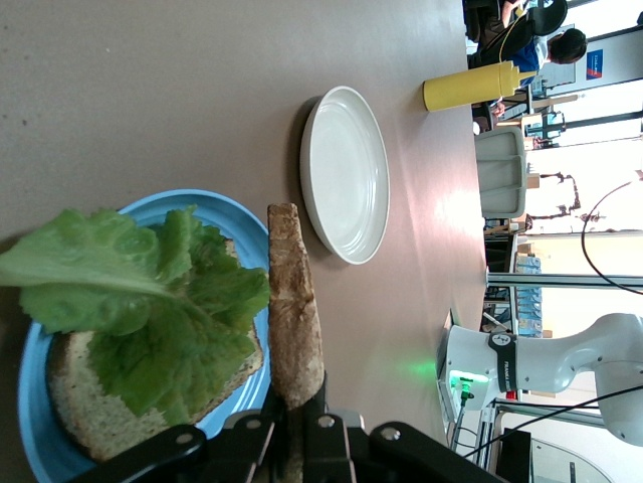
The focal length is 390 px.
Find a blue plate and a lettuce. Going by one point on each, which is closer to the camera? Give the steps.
Blue plate: pixel (56, 462), depth ≈ 18.4 cm
Lettuce: pixel (168, 304), depth ≈ 20.8 cm
Compare the depths: 18.4 < 20.8
Answer: blue plate
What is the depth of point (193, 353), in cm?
20.5
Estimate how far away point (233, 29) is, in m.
0.320
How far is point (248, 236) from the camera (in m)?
0.309
